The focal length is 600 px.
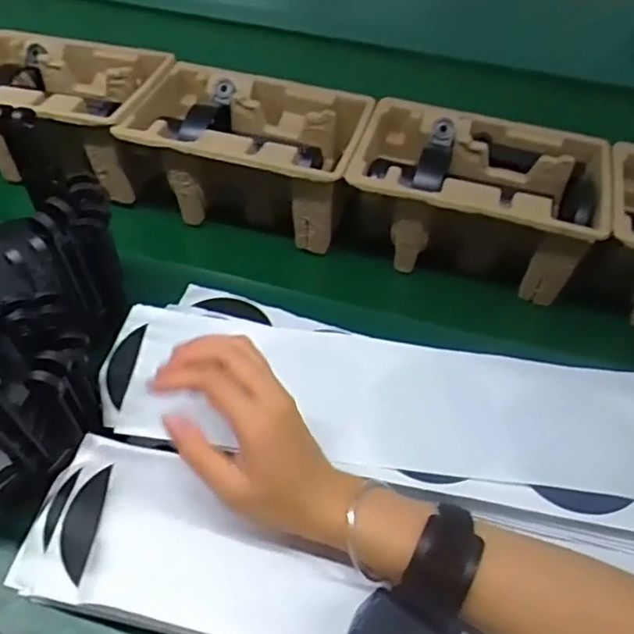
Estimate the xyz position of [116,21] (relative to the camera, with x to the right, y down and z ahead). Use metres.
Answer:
(-0.567, -0.837, 1.701)

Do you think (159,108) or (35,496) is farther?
(159,108)

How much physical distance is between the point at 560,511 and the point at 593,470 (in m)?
0.036

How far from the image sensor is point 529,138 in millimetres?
581

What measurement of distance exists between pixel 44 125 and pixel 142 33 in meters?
1.341

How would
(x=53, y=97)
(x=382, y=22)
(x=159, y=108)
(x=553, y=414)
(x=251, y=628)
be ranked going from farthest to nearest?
(x=382, y=22) > (x=159, y=108) > (x=53, y=97) > (x=553, y=414) > (x=251, y=628)

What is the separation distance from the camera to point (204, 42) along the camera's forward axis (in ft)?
5.923

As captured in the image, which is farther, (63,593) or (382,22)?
(382,22)

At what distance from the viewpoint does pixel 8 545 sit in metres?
0.415

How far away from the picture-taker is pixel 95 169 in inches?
24.05

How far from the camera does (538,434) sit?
418 millimetres

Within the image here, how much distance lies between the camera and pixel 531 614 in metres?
0.348

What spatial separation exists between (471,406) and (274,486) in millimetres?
162

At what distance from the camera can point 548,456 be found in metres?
0.414

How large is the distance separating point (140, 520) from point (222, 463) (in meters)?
0.100

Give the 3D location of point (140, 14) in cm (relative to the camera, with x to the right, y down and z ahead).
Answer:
(-50.2, -85.9, 170.5)

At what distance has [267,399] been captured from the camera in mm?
342

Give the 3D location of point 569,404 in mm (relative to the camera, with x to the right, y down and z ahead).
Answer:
(179, 62, 425)

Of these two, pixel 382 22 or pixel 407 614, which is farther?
pixel 382 22

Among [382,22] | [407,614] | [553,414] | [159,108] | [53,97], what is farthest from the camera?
[382,22]

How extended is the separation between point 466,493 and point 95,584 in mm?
246

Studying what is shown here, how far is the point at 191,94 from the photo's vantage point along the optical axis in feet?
2.083

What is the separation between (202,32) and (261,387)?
1.721 metres
